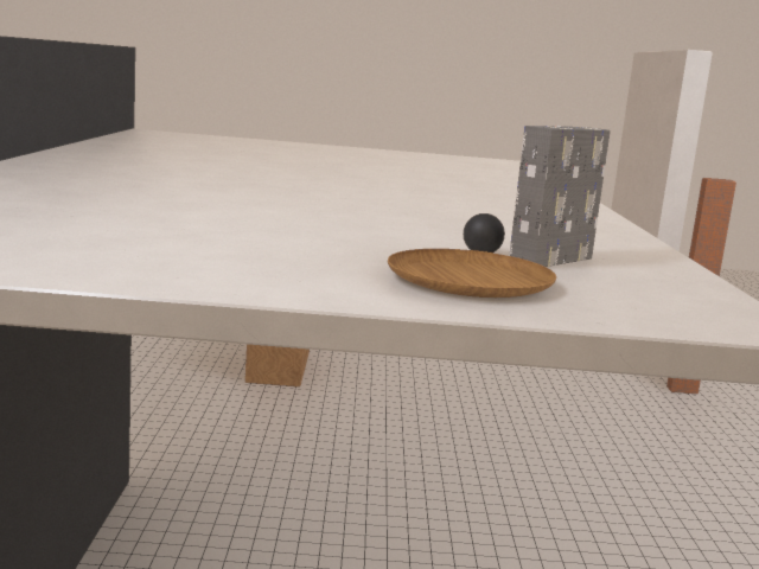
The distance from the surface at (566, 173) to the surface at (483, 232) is 10 centimeters.
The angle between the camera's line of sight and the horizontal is 14°.
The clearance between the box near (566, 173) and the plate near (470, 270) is 3 centimeters.
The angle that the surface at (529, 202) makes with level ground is 90°.
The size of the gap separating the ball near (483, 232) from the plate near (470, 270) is 3 centimeters.
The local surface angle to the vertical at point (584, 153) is 0°.
